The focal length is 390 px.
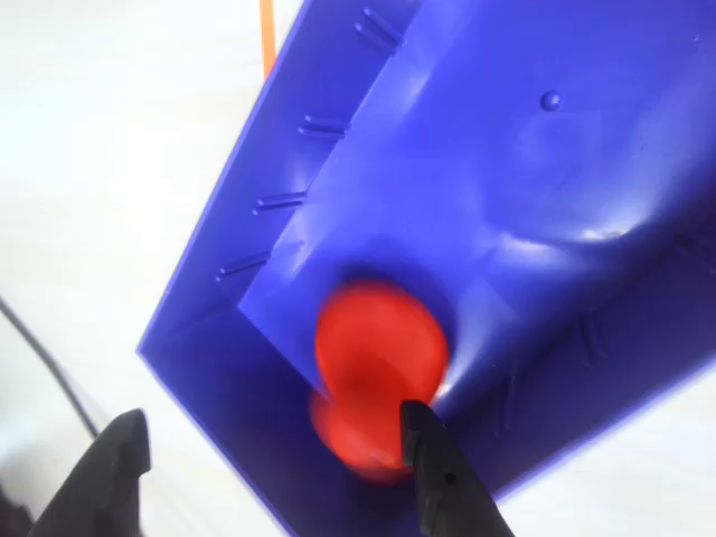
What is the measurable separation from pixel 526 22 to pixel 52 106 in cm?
36.1

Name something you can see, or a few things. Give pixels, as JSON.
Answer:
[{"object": "red duck", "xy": [379, 356]}]

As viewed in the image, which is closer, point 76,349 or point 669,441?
point 669,441

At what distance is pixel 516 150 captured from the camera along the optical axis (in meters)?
0.152

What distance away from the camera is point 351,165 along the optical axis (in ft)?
0.605

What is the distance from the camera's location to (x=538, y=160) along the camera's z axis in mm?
149

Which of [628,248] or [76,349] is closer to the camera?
[628,248]

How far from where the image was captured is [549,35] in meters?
0.142

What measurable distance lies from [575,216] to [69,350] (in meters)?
0.375

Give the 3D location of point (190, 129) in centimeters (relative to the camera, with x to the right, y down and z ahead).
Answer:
(-8.7, -10.5, 24.8)

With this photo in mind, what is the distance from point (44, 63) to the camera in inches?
12.96

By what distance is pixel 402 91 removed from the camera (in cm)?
16.9

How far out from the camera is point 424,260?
0.571 feet

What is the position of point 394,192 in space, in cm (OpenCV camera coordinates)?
(3.1, -4.6, 17.7)

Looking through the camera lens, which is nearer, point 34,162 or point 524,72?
point 524,72

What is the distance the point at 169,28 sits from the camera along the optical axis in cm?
25.6

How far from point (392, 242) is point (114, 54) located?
0.263 metres

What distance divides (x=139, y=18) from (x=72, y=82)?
8.8 cm
